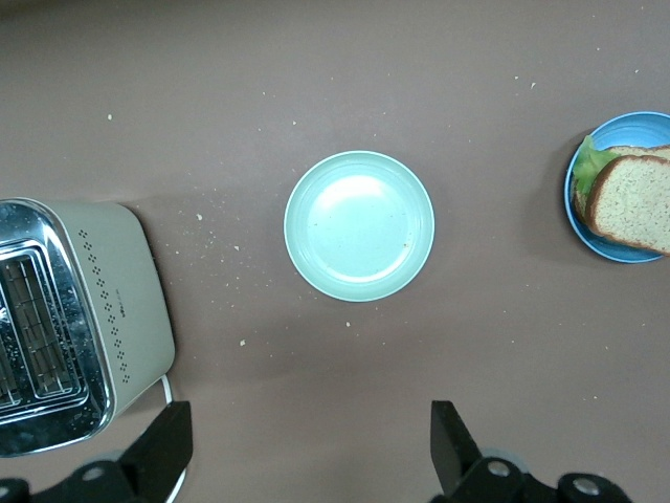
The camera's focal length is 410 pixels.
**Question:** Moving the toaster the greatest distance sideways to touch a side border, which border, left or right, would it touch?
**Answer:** right

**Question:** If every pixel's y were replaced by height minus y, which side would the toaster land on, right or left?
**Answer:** left

